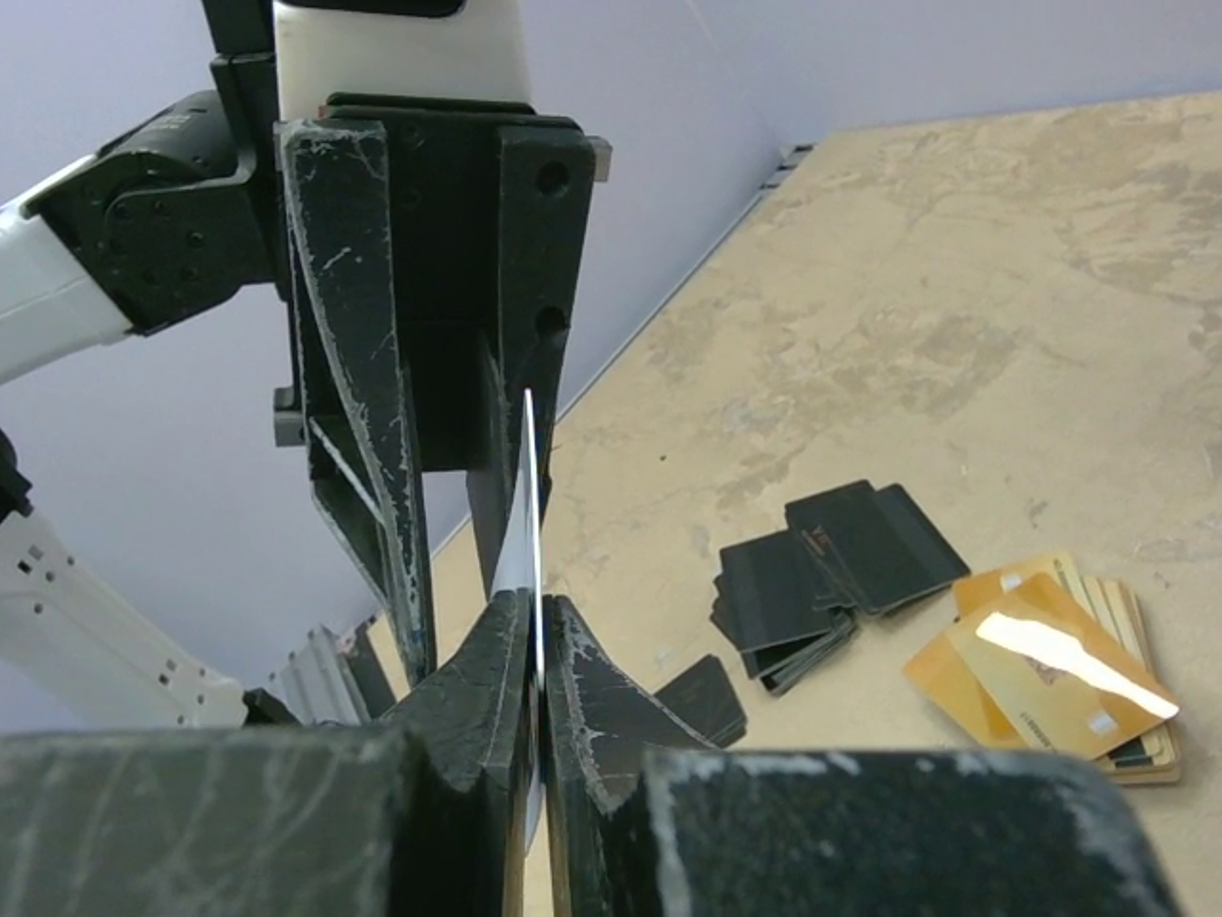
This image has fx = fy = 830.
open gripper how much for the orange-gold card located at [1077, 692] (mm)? 56 mm
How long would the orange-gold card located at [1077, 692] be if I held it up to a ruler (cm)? 8.1 cm
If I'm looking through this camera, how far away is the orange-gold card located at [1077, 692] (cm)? 33.8 cm
